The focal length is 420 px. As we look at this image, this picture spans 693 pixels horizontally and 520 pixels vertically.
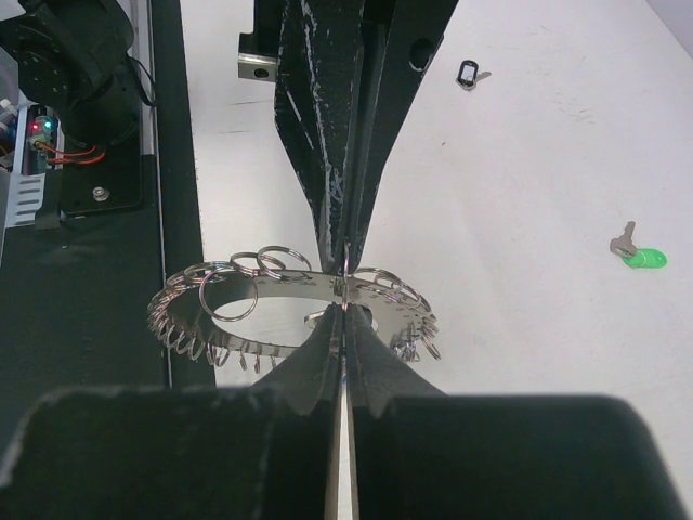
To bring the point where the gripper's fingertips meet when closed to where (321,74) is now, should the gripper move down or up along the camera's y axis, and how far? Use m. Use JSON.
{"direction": "up", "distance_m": 0.077}

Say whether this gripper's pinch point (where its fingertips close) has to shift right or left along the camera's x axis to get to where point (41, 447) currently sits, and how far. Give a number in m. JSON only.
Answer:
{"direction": "left", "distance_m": 0.021}

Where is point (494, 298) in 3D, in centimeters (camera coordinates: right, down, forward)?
(13.9, 3.1, 39.9)

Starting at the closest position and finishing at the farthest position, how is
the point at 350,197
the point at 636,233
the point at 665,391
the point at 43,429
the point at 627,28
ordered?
1. the point at 43,429
2. the point at 350,197
3. the point at 665,391
4. the point at 636,233
5. the point at 627,28

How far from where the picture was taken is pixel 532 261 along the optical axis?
42.2cm

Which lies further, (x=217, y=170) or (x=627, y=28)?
(x=627, y=28)

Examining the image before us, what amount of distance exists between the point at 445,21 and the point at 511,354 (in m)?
0.315

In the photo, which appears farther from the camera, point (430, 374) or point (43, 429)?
point (430, 374)

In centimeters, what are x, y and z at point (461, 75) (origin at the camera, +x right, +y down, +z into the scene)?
(14.2, -23.7, 52.2)

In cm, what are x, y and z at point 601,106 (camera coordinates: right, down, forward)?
(32.5, -20.3, 53.5)

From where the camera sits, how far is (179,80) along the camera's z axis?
0.471 m

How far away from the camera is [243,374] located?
1.135ft

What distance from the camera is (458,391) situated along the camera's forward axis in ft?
1.172

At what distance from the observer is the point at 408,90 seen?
0.136 meters

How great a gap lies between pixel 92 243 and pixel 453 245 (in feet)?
1.094

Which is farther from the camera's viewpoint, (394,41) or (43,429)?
(394,41)

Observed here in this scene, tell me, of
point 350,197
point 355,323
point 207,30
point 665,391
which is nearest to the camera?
point 355,323

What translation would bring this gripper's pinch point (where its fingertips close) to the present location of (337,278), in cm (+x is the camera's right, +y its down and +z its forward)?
(-0.2, -1.3, 0.6)

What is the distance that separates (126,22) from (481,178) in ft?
1.190

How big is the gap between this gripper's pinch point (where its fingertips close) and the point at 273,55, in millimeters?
114

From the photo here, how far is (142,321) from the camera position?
34.9 centimetres

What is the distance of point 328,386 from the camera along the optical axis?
80 millimetres

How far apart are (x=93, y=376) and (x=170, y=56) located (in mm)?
366

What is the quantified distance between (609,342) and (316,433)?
16.98 inches

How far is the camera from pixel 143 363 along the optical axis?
0.335 m

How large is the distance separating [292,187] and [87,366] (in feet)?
0.778

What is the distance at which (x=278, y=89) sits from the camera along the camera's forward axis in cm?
17.3
